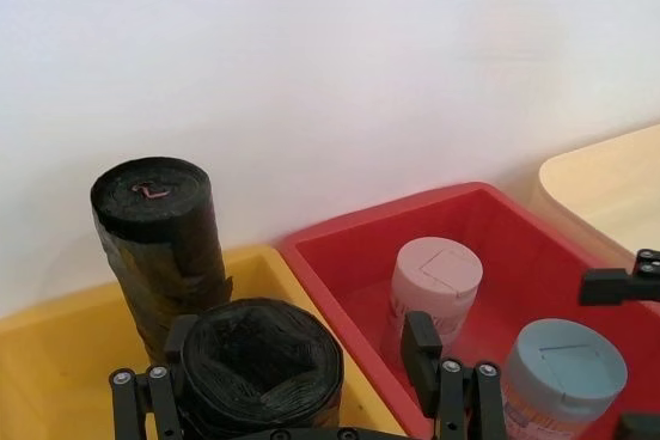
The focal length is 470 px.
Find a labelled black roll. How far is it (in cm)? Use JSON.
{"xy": [152, 202], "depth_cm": 18.6}
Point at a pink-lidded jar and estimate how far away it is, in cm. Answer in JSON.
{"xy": [437, 275], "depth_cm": 28.1}
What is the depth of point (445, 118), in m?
0.332
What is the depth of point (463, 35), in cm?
29.3
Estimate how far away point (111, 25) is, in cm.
20.8
